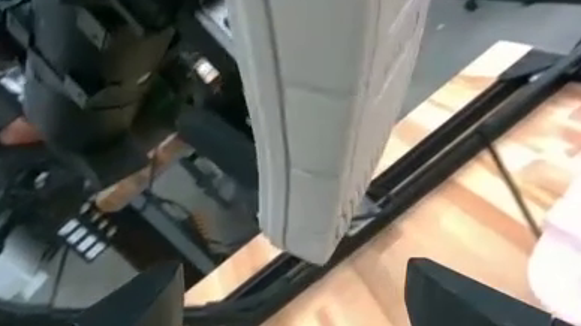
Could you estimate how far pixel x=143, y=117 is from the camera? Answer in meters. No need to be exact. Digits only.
0.26

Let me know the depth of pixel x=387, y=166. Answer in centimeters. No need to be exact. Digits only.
71

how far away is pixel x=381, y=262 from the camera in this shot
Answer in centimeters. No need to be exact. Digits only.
58

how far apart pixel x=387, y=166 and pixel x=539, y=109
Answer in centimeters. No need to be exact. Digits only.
20

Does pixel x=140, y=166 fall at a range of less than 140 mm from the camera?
no

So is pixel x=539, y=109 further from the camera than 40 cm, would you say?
yes

